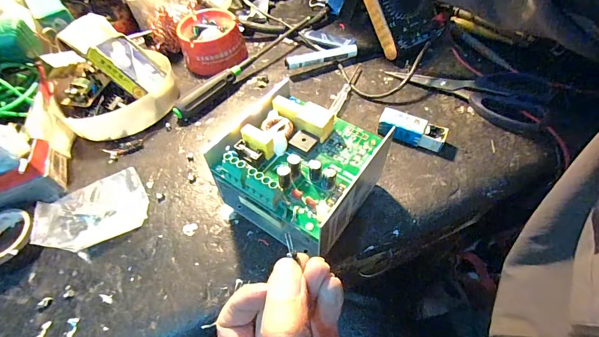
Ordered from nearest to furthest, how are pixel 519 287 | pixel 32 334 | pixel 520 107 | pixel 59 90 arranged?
pixel 32 334 → pixel 519 287 → pixel 520 107 → pixel 59 90

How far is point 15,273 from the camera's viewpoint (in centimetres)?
28.3

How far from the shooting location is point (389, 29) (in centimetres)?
39.7

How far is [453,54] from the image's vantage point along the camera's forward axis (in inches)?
15.73

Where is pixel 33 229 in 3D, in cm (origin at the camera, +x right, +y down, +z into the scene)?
(-24.0, 5.5, 28.6)

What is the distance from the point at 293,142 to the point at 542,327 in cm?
27.5

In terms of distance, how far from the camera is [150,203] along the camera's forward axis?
1.024 ft

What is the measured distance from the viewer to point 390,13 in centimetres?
39.6

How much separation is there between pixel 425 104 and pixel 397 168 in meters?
0.103

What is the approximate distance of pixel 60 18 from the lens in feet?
1.285

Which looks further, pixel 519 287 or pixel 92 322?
pixel 519 287

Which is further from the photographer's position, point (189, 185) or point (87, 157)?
point (87, 157)

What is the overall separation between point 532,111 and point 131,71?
44.4 centimetres

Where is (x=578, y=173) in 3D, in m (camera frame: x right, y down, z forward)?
(0.206, 0.003, 0.234)

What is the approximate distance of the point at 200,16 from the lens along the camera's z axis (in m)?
0.441

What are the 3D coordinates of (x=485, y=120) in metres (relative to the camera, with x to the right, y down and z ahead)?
(0.208, -0.054, 0.353)

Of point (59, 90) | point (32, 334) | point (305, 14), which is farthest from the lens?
point (305, 14)

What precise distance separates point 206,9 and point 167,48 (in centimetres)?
7.8

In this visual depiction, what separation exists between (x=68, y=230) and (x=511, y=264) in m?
0.426

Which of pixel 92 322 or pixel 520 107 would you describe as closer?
pixel 92 322

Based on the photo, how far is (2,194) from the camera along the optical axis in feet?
0.976

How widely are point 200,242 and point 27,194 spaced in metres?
0.180

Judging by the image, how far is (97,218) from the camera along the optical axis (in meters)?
0.294
